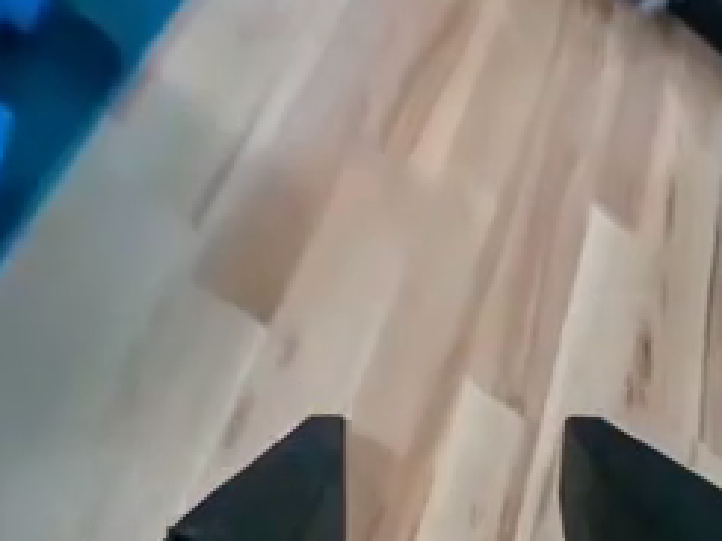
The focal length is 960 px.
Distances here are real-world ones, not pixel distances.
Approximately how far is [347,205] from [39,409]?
0.546 feet

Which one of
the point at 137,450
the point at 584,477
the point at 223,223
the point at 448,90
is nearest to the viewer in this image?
the point at 584,477

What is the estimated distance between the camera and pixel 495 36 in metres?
0.539

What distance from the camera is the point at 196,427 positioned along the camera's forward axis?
342mm

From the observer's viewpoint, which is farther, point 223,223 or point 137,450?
point 223,223

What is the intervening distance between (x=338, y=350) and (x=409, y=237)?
0.244ft

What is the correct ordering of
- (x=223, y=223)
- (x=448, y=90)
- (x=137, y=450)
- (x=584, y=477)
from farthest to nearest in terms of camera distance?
1. (x=448, y=90)
2. (x=223, y=223)
3. (x=137, y=450)
4. (x=584, y=477)

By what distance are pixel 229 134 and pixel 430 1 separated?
170mm

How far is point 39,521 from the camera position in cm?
30.2

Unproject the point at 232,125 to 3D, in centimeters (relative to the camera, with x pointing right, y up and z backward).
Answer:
(-5.5, 6.2, -41.6)

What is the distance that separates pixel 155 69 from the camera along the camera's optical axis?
40.7 cm

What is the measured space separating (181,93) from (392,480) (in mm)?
183

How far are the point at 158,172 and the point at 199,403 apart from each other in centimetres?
9.7

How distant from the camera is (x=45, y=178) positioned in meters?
0.354

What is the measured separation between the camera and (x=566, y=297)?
0.477m

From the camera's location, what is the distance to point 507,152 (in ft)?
1.647

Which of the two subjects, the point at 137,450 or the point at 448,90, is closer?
the point at 137,450

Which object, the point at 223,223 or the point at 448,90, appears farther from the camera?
the point at 448,90

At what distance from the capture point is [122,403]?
1.094 ft

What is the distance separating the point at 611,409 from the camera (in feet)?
1.504

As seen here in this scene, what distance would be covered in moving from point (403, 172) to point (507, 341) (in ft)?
0.306

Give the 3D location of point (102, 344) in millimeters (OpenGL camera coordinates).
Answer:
(-91, -26, -340)

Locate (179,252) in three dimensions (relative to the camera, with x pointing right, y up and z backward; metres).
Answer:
(-0.070, 0.007, -0.374)
